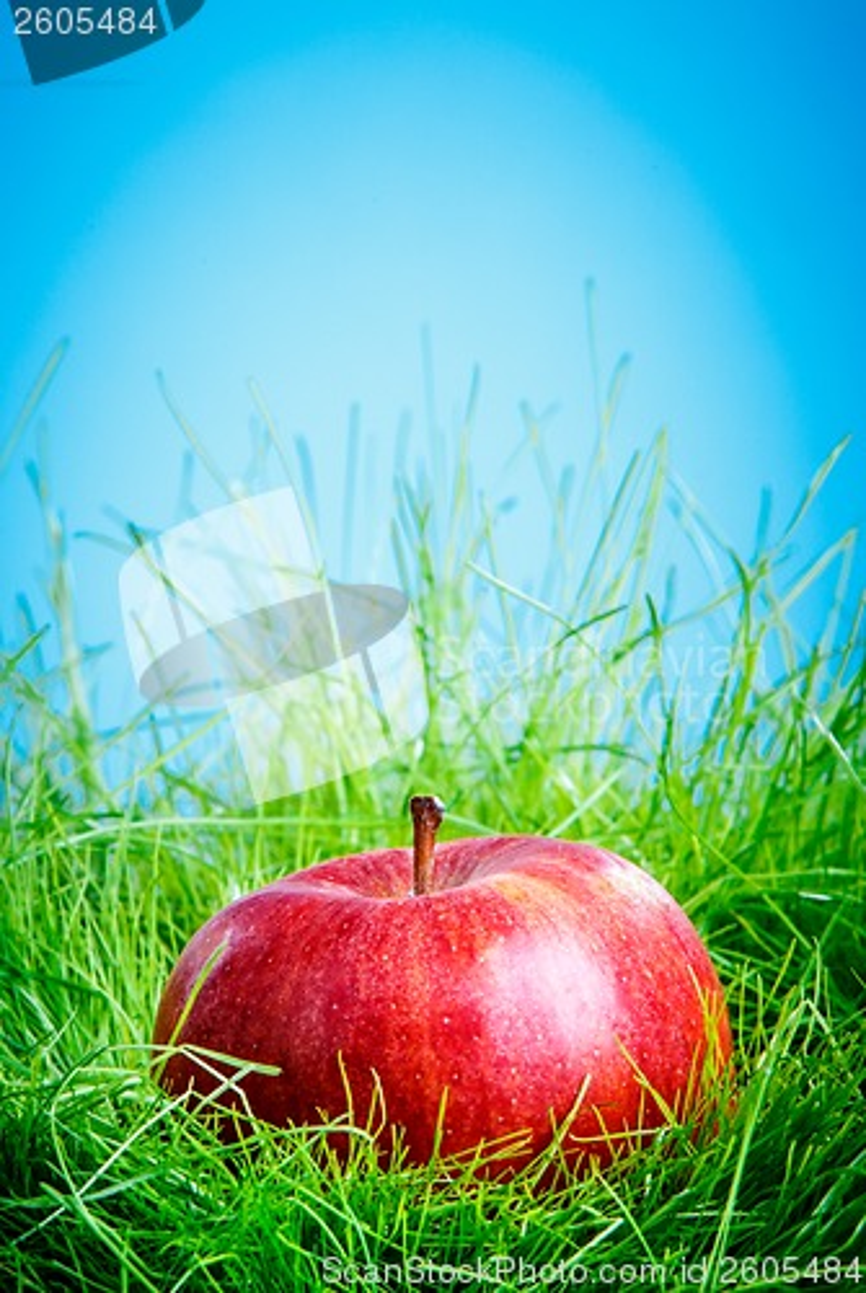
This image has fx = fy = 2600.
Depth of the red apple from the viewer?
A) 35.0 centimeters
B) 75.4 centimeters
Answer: A) 35.0 centimeters
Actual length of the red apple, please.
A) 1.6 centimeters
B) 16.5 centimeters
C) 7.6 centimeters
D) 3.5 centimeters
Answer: C) 7.6 centimeters
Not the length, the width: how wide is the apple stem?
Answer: 0.3 centimeters
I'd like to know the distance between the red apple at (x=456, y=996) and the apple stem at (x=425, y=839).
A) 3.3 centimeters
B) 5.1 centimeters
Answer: A) 3.3 centimeters
